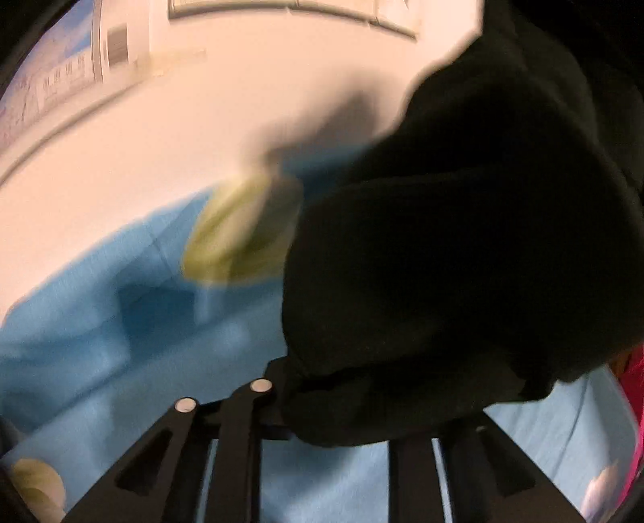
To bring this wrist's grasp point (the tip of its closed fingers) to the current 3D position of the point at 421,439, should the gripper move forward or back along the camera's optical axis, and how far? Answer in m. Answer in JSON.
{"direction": "back", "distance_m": 0.078}

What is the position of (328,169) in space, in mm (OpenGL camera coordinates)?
(5, 98, -214)

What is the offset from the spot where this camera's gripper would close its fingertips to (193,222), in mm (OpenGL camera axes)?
(-93, 74, -29)

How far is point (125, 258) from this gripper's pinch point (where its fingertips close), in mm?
148

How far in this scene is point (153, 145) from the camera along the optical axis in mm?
118

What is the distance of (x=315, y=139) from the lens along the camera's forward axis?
0.647 feet

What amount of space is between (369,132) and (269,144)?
0.12m

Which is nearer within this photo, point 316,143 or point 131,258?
point 131,258

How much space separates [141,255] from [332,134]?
0.630ft

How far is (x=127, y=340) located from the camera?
0.452 feet

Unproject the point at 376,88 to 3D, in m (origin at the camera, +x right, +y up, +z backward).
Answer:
(0.054, 0.190, -0.192)

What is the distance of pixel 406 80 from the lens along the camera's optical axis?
0.661 ft

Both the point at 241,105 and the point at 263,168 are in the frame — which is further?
the point at 263,168

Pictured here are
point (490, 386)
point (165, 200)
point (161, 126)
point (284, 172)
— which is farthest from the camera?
point (284, 172)

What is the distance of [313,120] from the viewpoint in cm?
18.3

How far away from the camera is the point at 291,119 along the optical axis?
0.561ft

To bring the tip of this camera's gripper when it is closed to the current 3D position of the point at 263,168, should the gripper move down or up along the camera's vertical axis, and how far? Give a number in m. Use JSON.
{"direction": "up", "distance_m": 0.124}

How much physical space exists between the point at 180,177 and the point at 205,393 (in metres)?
0.15

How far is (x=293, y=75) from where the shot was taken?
142mm

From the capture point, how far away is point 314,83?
0.516 ft

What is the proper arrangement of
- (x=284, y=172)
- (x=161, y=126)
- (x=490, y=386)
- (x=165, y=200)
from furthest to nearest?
1. (x=284, y=172)
2. (x=165, y=200)
3. (x=161, y=126)
4. (x=490, y=386)

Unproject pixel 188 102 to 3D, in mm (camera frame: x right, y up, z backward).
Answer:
(-87, 114, -114)

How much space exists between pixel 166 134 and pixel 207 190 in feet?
0.18

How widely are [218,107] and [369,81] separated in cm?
14.7

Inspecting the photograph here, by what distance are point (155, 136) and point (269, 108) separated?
87 mm

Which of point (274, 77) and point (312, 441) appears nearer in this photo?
point (312, 441)

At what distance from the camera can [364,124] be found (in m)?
0.22
